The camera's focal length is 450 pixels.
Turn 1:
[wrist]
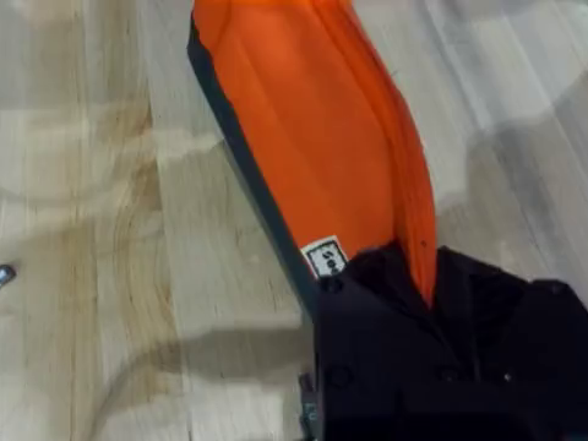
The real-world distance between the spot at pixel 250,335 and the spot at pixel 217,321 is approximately 2.2 cm.
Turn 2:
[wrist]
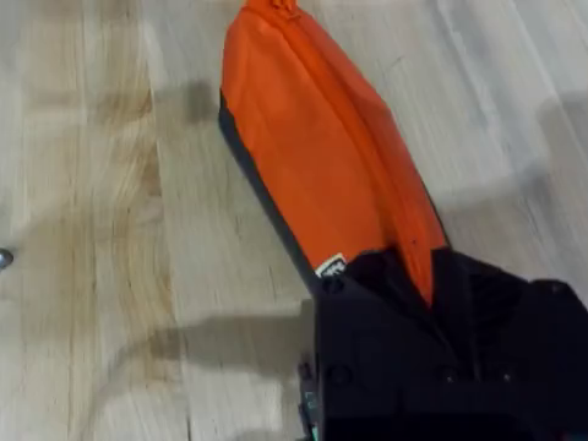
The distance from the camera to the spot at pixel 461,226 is 28.0 cm.
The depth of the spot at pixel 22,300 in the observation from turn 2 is 27.9 cm.
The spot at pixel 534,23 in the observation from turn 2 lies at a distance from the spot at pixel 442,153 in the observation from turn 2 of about 13.5 cm.
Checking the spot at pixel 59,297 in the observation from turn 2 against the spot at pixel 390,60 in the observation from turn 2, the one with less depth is the spot at pixel 59,297 in the observation from turn 2.
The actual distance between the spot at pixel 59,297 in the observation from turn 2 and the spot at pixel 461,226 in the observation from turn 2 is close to 25.4 cm.
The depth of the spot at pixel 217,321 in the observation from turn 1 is 27.2 cm.
